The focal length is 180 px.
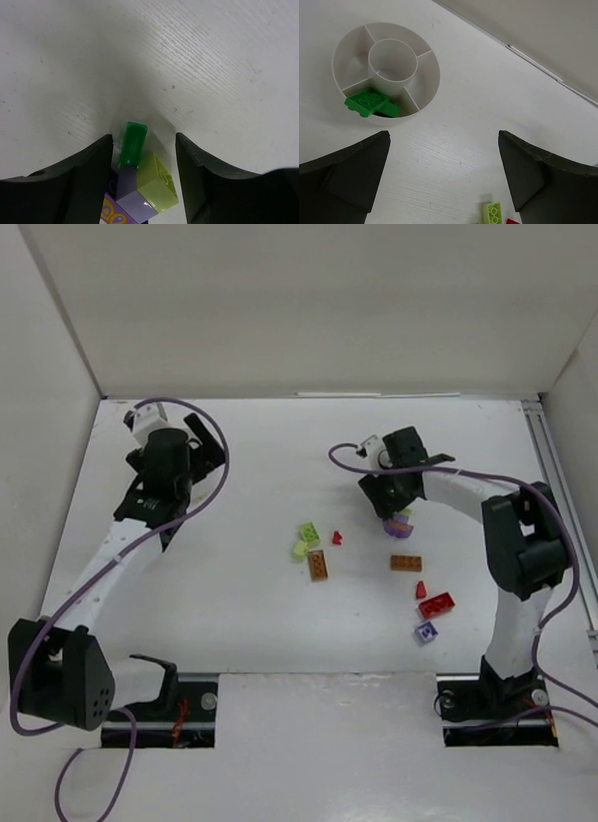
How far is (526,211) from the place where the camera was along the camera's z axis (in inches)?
3.81

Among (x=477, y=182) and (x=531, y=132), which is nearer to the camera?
(x=477, y=182)

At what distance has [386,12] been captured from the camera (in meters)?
0.378

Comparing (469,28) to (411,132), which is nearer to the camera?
(411,132)

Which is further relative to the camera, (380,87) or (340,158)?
(380,87)

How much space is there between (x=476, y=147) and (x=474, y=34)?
0.931 ft

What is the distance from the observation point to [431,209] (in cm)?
32.8

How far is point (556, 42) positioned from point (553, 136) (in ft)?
0.820

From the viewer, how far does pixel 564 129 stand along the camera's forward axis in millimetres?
522

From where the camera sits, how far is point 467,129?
1.293 feet

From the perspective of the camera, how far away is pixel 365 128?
31.4cm

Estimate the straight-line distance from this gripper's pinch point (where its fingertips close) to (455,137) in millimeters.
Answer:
231

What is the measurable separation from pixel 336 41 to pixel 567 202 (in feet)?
1.295

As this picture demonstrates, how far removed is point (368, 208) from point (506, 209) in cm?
35.7

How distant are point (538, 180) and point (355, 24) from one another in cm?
39.9

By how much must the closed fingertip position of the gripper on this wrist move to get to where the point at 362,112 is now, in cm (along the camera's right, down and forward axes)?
(-9.8, -2.0, 6.6)

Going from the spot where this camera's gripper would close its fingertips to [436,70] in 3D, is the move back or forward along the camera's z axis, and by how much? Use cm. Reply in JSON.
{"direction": "forward", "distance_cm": 14.9}

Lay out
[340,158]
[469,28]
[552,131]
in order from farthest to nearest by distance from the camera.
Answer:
[552,131] > [469,28] > [340,158]

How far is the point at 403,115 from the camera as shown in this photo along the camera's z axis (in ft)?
0.988

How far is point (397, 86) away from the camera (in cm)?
24.4

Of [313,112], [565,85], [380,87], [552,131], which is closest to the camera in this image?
[380,87]

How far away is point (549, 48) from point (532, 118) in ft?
0.648

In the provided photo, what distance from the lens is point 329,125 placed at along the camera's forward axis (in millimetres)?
293

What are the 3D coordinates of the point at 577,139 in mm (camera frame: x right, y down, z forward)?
(381, 74, 537)

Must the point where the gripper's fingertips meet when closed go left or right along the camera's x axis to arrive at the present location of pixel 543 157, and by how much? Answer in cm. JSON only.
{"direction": "right", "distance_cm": 5.1}

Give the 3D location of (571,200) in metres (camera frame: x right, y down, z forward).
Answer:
(0.041, 0.029, 0.061)

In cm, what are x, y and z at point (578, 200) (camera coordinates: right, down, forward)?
(4.2, 2.8, 5.8)
